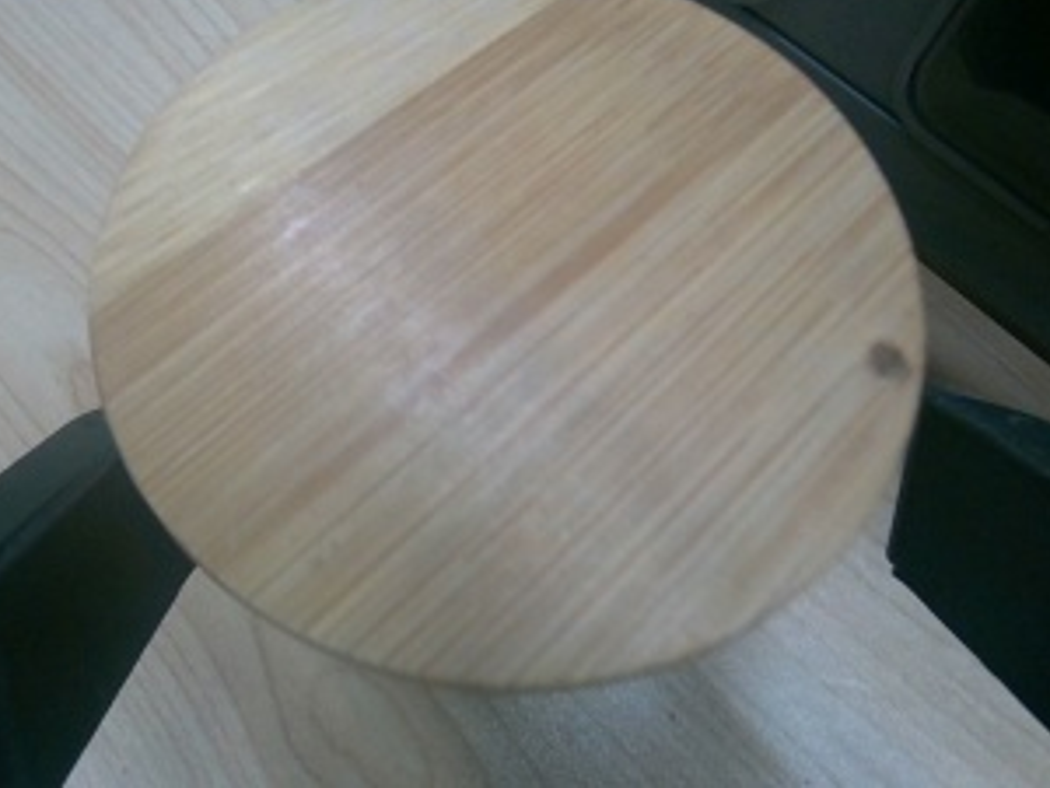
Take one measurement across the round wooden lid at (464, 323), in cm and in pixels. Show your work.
True size ≈ 6.6 cm
Endpoints: (92, 323), (922, 323)
Size in the image = 922 - 92 = 830 px
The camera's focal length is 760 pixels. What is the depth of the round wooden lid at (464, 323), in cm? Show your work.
Distance from the camera = focal length · true size / size in the image = 760 · 6.6 / 830 = 6.0 cm
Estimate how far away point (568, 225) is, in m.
0.064
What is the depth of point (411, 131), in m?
0.068
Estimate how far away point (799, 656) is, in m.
0.127
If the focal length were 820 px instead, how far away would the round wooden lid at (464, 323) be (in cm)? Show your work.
Distance from the camera = focal length · true size / size in the image = 820 · 6.6 / 830 = 6.5 cm
